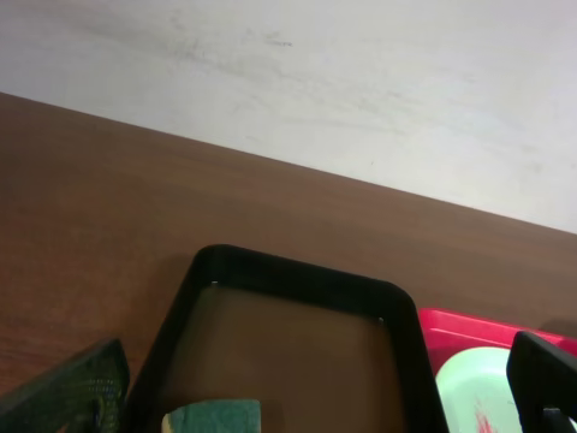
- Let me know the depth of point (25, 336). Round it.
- 27 cm
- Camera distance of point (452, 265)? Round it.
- 47 cm
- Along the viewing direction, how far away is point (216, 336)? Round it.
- 30 cm
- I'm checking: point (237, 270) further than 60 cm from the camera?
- No
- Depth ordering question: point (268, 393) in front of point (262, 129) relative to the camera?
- Yes
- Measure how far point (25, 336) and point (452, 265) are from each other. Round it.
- 42 cm
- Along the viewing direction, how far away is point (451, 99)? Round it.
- 56 cm
